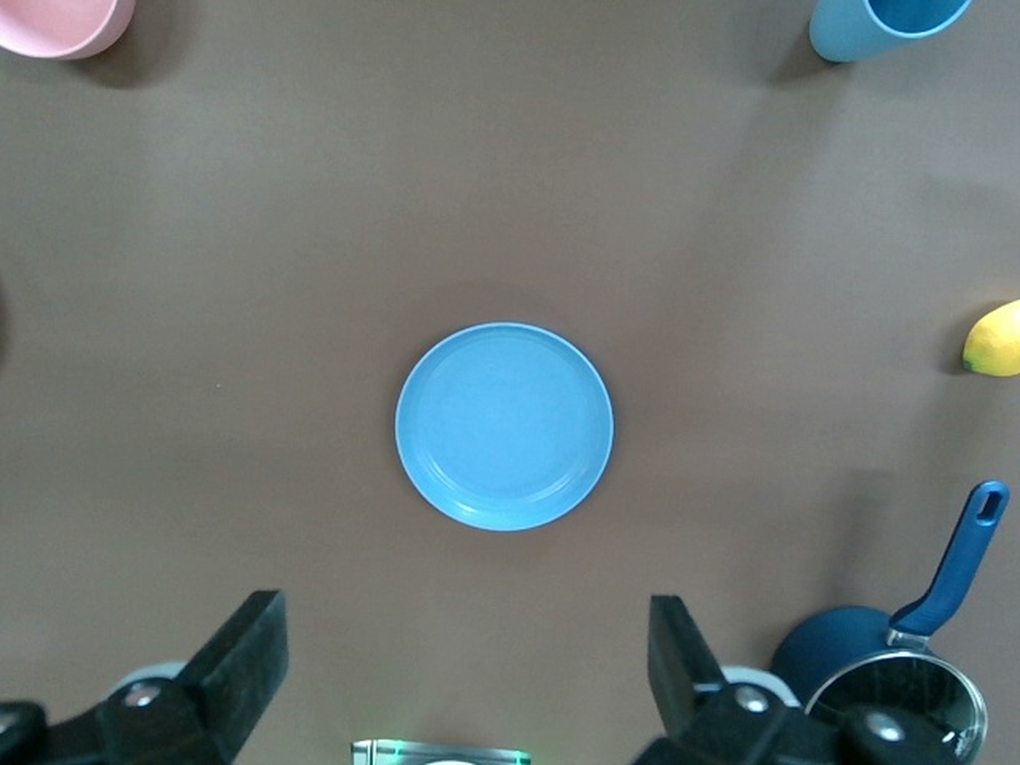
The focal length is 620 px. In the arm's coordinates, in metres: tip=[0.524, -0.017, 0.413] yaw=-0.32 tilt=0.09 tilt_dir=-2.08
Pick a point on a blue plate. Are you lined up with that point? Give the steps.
Blue plate: at (502, 427)
Where the gripper would land: (505, 360)
Offset right in the picture ~ -0.003 m
Offset up in the picture ~ -0.065 m
Picture right, in the arm's axes = (cos(yaw), sin(yaw)) = (cos(-0.32), sin(-0.32)) = (0.949, -0.315)
Picture up, in the arm's axes = (-sin(yaw), cos(yaw)) = (0.315, 0.949)
Move = offset right * picture right + offset up * picture up = -0.003 * (0.949, -0.315) + (-0.065) * (0.315, 0.949) = (-0.023, -0.061) m
Goal = tip + move = (0.524, -0.017) + (-0.023, -0.061) = (0.501, -0.078) m
Length of the move = sqrt((-0.023)**2 + (-0.061)**2) = 0.065 m
Lined up (within 0.02 m)? 0.065 >= 0.02, so no
